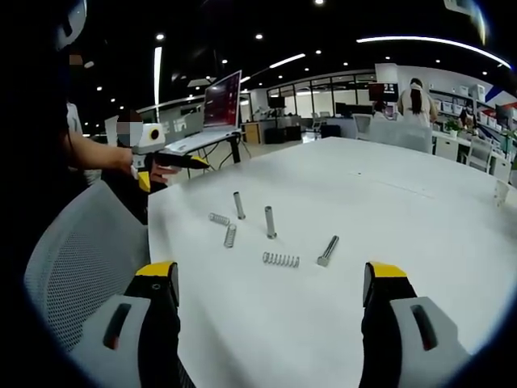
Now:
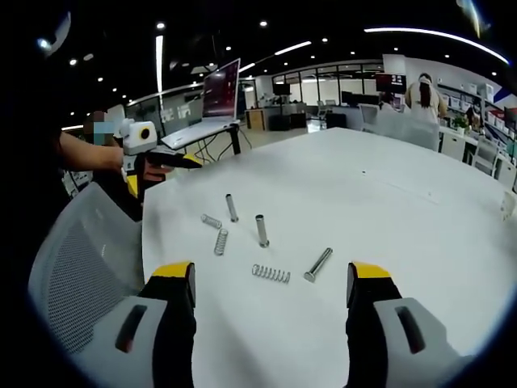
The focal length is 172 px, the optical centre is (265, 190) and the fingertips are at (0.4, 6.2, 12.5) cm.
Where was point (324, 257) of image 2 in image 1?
[332, 244]
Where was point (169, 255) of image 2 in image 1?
[177, 249]
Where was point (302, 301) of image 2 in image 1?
[313, 282]
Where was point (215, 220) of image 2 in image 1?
[223, 217]
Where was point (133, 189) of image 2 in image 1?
[146, 184]
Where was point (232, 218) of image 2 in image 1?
[239, 216]
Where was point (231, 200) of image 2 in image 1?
[239, 198]
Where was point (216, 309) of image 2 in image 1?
[228, 295]
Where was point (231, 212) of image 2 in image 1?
[238, 210]
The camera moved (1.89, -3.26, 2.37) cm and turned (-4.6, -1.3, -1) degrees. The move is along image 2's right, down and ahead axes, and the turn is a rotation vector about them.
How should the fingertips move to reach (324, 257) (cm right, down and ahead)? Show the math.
Match in image 1: (332, 244)
Lens distortion: too large to triangulate
Depth ≈ 22.3 cm
Right of the camera ≈ 8.5 cm
Down from the camera ≈ 9.6 cm
Offset = (right, down, depth) - fingertips = (8.5, 9.6, 22.3) - (0.4, 6.2, 12.5) = (8.1, 3.4, 9.8) cm
Is that point where the fingertips would close? no
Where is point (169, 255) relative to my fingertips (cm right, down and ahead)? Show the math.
Match in image 1: (177, 249)
Lens distortion: too large to triangulate
Depth ≈ 26.1 cm
Right of the camera ≈ -17.6 cm
Down from the camera ≈ 11.8 cm
Offset = (right, down, depth) - fingertips = (-17.6, 11.8, 26.1) - (0.4, 6.2, 12.5) = (-18.0, 5.6, 13.6) cm
Is that point where the fingertips would close? no
